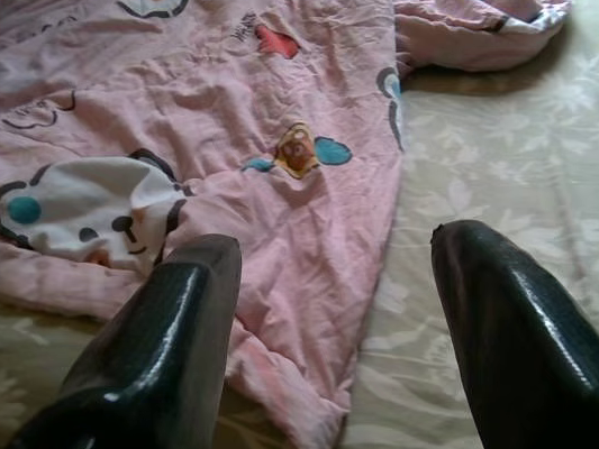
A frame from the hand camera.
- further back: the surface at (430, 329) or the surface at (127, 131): the surface at (127, 131)
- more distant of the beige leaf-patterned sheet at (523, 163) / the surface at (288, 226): the beige leaf-patterned sheet at (523, 163)
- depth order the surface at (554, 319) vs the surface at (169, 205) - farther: the surface at (169, 205)
